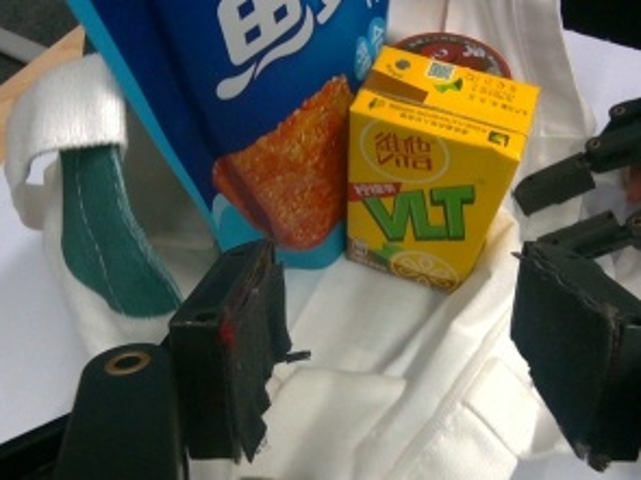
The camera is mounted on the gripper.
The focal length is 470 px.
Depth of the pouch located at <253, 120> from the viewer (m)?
0.156 m
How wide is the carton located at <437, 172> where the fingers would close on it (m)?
0.061 m
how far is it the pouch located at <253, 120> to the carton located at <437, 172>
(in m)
0.071 m
